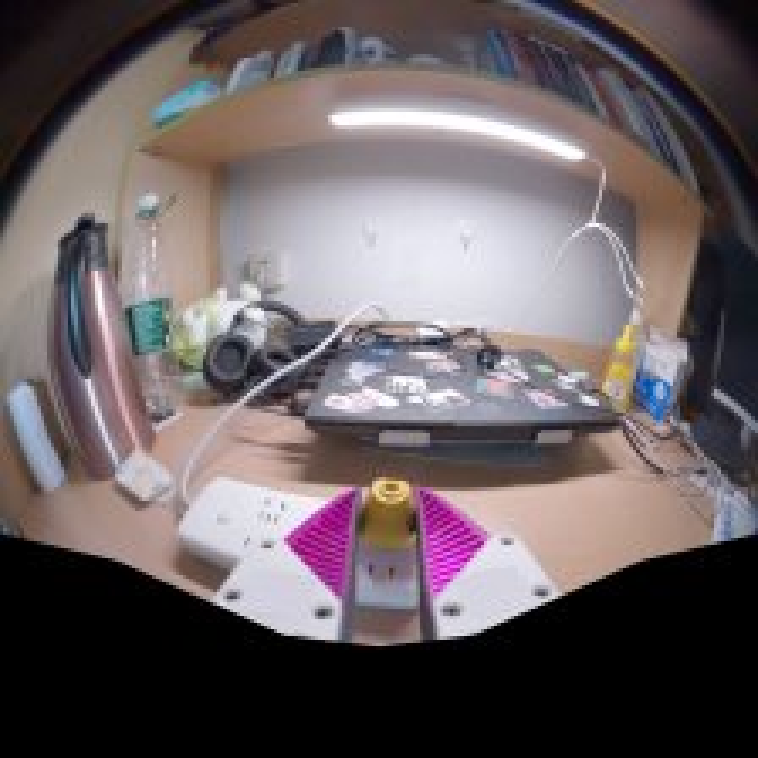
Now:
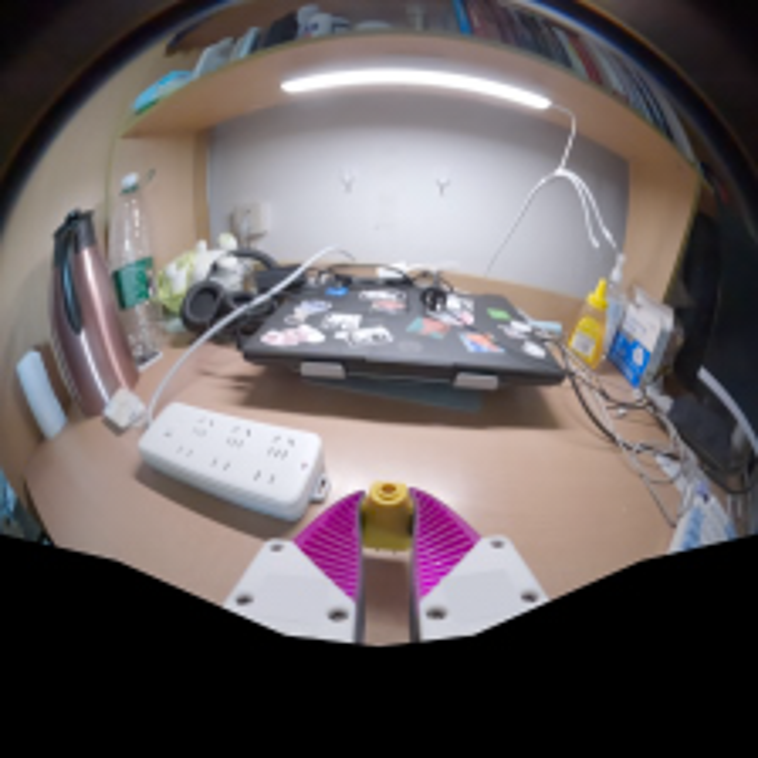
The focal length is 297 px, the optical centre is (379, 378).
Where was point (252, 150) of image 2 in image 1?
[269, 194]
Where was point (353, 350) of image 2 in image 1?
[436, 414]
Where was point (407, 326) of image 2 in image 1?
[474, 387]
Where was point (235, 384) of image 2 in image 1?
[285, 454]
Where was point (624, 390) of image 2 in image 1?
[653, 425]
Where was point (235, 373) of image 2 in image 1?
[281, 442]
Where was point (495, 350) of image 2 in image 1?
[561, 404]
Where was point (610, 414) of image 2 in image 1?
[652, 448]
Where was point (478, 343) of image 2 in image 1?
[544, 399]
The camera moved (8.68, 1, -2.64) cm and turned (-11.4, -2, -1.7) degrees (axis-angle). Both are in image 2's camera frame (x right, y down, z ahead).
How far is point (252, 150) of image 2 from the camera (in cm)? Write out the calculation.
Same point in image 1: (269, 194)
Lens distortion: too large to triangulate
Estimated depth ≈ 52.5 cm
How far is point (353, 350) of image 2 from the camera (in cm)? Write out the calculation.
Same point in image 1: (436, 414)
Lens distortion: small
Corrected for the turn = (436, 414) rotated by (11.4, 2, 1.7) degrees = (446, 357)
Disparity in x = 446 - 353 = 93 px
Pixels from centre = 446 - 379 = 67 px
Depth = (focal length · move right - pixels from centre · move ahead) / disparity = (297 · 8.68 - 67 · (-2.64)) / 93 = (2577.96 - (-176.88)) / 93 = 2754.84 / 93 = 29.6 cm
